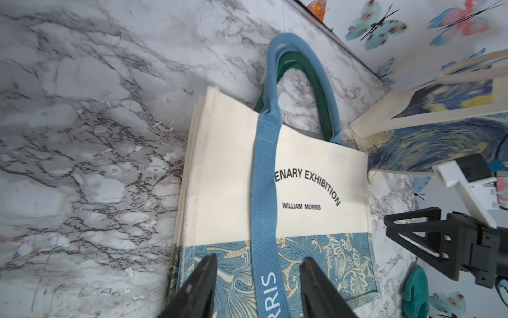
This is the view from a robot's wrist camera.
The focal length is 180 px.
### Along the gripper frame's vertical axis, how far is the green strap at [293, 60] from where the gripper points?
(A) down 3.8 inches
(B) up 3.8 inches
B

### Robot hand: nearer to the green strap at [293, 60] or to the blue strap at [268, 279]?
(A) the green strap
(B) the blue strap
B

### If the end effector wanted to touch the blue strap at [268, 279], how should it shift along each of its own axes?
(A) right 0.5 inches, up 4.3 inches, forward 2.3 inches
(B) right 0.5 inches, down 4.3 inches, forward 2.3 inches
B

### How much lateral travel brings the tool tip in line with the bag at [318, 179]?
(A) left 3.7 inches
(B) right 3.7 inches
B

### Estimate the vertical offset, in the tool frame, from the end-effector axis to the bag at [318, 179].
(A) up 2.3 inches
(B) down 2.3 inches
B

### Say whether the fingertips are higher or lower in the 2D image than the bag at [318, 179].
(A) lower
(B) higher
A

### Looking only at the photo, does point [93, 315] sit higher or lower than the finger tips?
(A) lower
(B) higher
A

